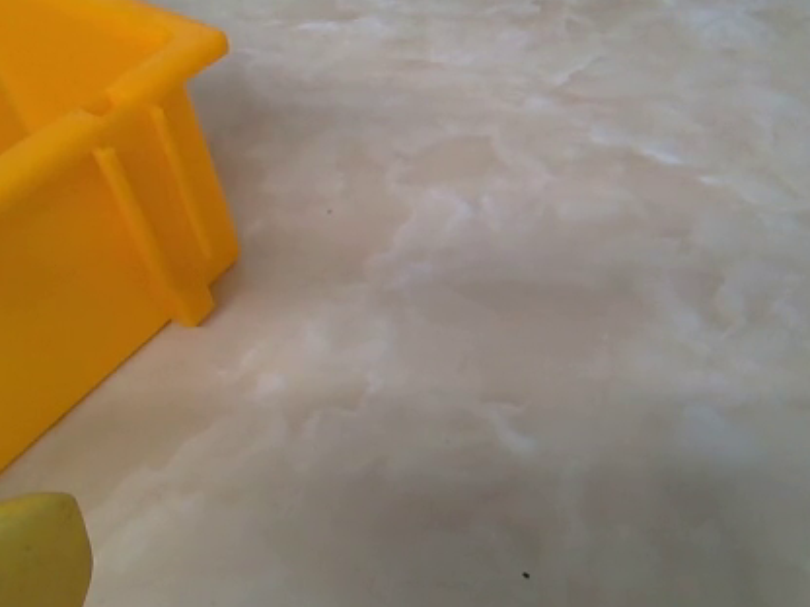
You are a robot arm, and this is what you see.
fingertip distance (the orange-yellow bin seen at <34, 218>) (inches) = 4
